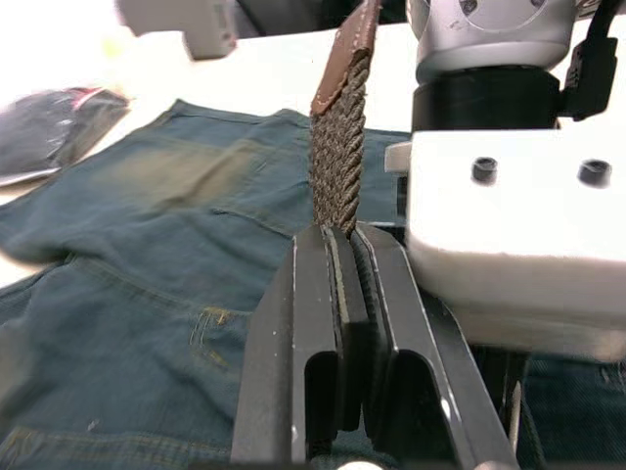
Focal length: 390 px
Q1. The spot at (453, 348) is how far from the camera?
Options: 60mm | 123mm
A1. 60mm

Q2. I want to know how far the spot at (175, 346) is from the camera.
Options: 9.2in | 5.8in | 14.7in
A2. 9.2in

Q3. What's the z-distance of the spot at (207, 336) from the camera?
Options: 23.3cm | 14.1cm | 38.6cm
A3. 23.3cm

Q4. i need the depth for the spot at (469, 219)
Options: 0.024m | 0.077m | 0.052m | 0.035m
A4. 0.077m

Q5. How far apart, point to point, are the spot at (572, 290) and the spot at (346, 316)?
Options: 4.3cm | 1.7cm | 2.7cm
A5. 4.3cm

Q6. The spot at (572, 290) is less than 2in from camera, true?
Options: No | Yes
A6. No

